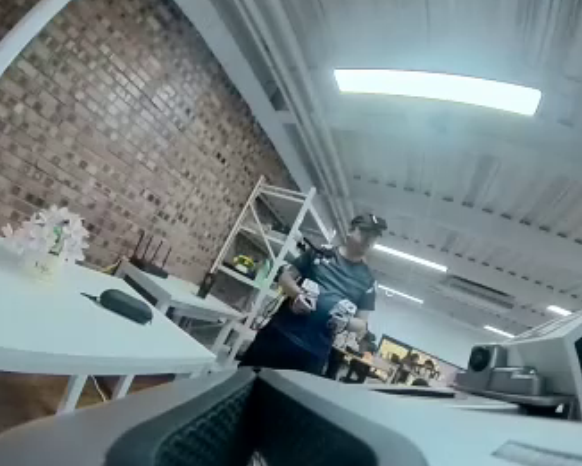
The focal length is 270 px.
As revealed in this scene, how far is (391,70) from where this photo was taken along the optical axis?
1.368 m

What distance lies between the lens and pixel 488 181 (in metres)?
2.627

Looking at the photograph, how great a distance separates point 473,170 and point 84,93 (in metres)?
3.383

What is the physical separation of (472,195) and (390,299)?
317.3cm

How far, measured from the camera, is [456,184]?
295.7 centimetres

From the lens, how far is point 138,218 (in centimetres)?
162.0

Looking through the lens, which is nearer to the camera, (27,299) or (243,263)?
(27,299)

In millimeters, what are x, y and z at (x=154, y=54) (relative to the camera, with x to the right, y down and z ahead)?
(-815, -1126, 1358)

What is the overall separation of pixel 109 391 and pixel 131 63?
1.987m

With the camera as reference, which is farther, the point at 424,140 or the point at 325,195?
the point at 325,195

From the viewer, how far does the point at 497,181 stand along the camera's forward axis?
2.555 metres

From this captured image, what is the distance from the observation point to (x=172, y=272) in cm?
200.6

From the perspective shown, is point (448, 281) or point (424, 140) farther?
point (448, 281)

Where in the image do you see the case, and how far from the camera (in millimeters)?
(125, 306), 654 millimeters

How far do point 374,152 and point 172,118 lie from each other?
2.371 m

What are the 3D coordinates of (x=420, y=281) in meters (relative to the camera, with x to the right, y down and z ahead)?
(2.632, 0.962, 5.260)

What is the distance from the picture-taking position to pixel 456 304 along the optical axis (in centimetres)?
500.9

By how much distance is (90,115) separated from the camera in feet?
3.800
